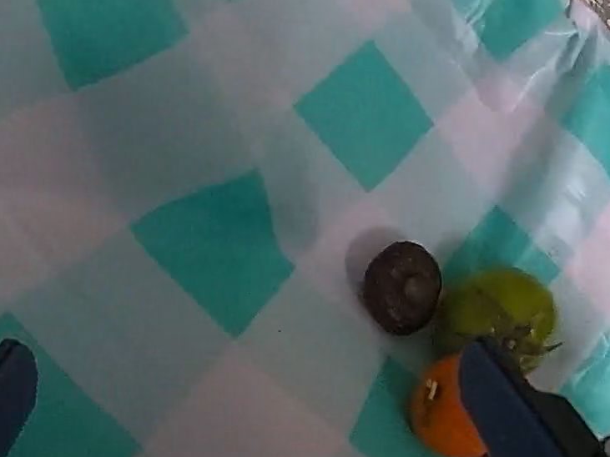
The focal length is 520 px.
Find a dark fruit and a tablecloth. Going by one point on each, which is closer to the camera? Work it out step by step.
Dark fruit: pixel (402, 287), depth ≈ 21.4 cm
Tablecloth: pixel (84, 1), depth ≈ 14.2 cm
Depths: 14.2 < 21.4
Closer to the camera: tablecloth
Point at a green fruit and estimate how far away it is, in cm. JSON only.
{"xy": [501, 312], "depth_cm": 20.1}
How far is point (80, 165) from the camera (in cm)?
16.3
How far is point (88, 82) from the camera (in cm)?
15.3
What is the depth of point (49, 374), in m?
0.131
